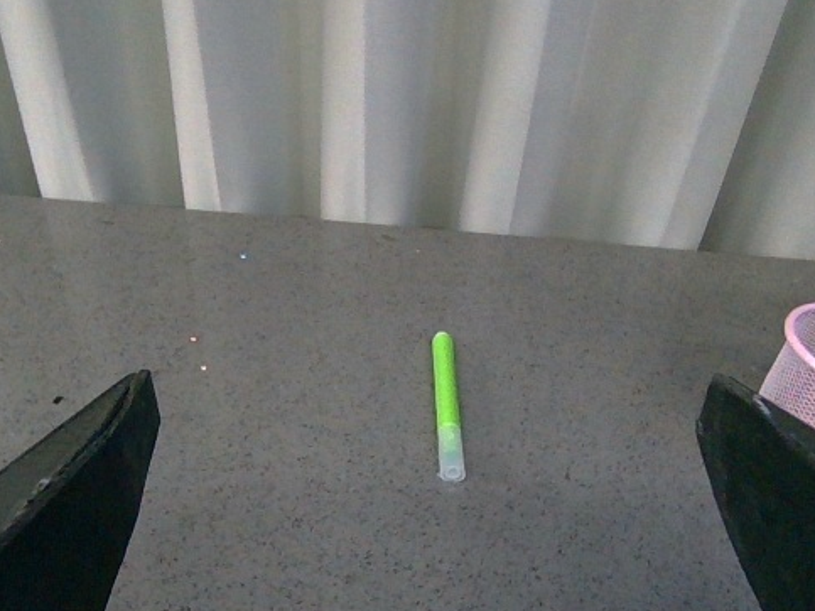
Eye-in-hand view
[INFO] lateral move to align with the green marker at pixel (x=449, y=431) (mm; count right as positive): 49
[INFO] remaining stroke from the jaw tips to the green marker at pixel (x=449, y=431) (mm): 244
